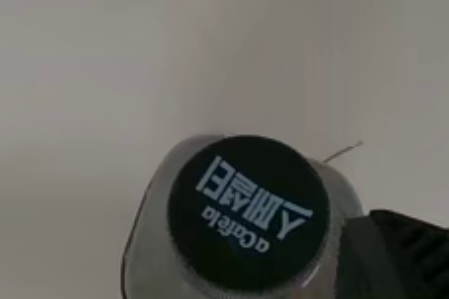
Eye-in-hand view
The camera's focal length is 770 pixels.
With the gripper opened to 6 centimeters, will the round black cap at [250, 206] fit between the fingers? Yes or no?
yes
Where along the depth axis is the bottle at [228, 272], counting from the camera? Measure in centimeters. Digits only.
17.7
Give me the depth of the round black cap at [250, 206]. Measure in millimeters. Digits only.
180
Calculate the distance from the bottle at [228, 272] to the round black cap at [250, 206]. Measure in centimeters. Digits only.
1.6
